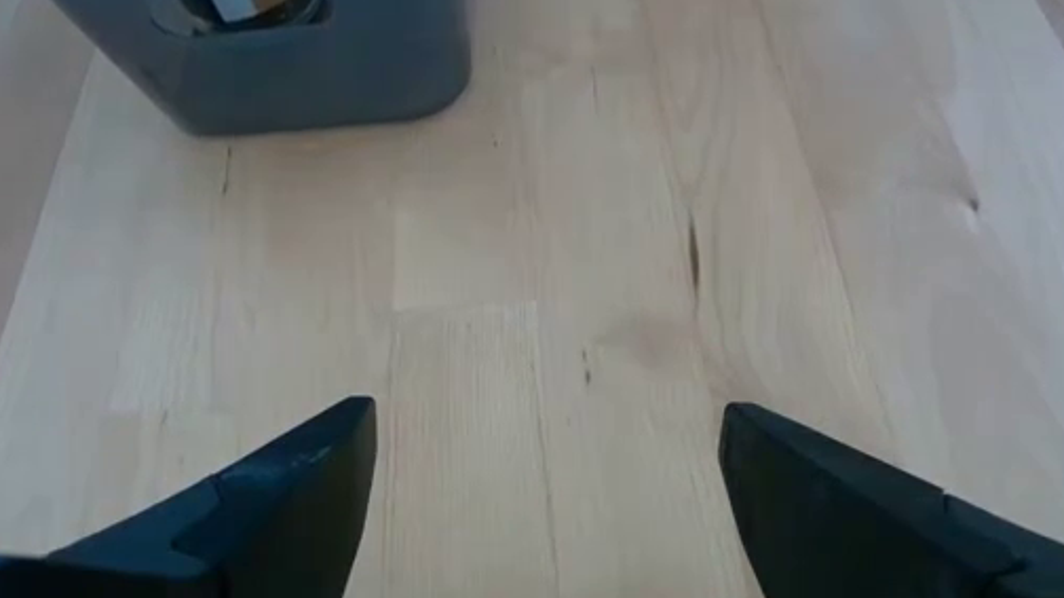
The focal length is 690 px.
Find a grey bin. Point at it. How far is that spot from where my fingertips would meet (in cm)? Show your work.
Where the fingertips would meet: pixel (540, 437), depth ~ 11.0 cm
Grey bin: pixel (370, 66), depth ~ 22.4 cm
Ahead = object depth - fingertip depth = 22.4 - 11.0 = 11.4 cm
Right of the fingertips ~ -4.5 cm
Down from the fingertips ~ -10.1 cm
Total distance = sqrt(ahead**2 + right**2 + down**2) = sqrt(11.4**2 + (-4.5)**2 + (-10.1)**2) = 15.9 cm
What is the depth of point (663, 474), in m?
0.19
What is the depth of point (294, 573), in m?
0.08
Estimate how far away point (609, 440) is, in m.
0.19
